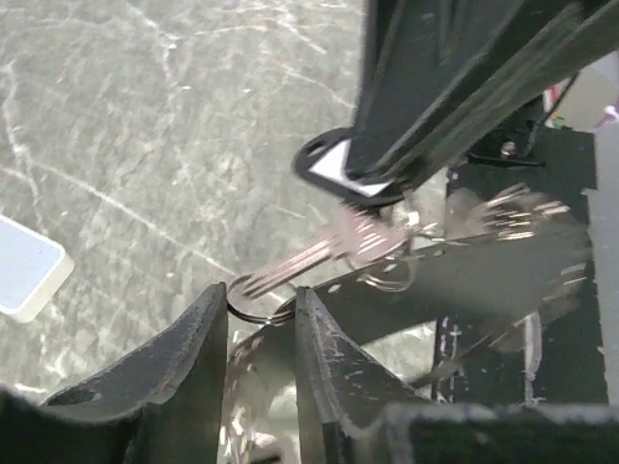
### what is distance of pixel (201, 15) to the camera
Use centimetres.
64.2 centimetres

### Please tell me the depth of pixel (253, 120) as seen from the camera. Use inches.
21.5 inches

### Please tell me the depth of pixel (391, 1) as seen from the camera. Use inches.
6.2 inches

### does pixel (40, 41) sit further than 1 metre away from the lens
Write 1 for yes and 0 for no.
0

